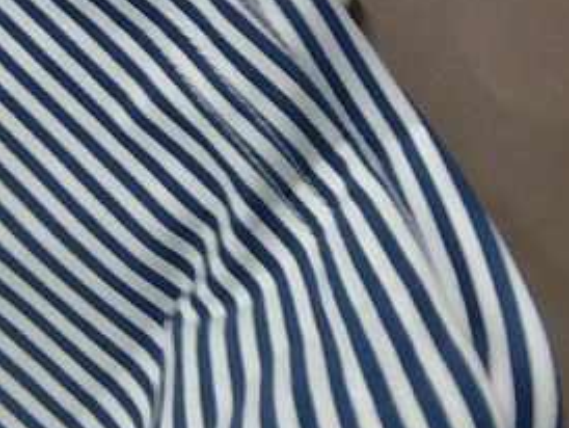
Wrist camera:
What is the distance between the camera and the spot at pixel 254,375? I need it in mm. Around 203 mm
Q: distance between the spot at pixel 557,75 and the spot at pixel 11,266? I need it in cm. Around 13.5 cm
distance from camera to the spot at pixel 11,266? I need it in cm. Around 22.9 cm
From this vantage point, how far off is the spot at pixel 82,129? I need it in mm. Around 222 mm
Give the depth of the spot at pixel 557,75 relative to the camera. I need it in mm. Around 223 mm
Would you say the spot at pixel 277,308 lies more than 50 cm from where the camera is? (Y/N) N
